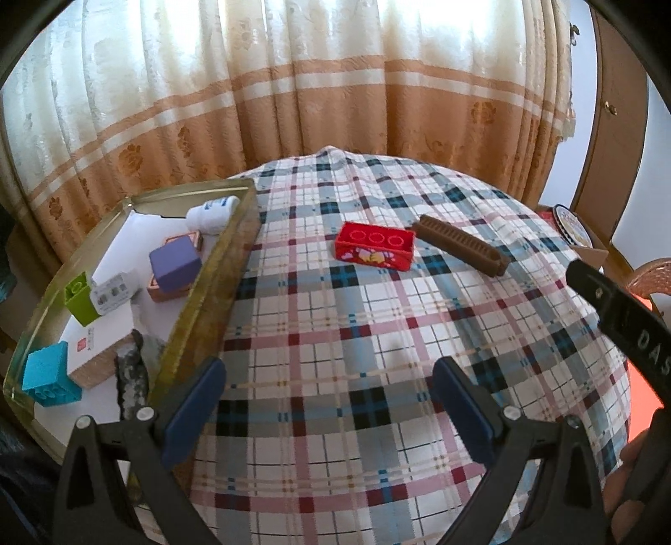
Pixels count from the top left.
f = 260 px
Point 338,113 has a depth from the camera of 17.8 inches.
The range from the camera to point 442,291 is 7.4 inches.
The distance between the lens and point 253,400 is 5.6 inches.
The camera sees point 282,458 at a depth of 4.6 inches.
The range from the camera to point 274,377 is 6.0 inches.
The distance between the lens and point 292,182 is 12.6 inches.
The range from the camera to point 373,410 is 5.3 inches.
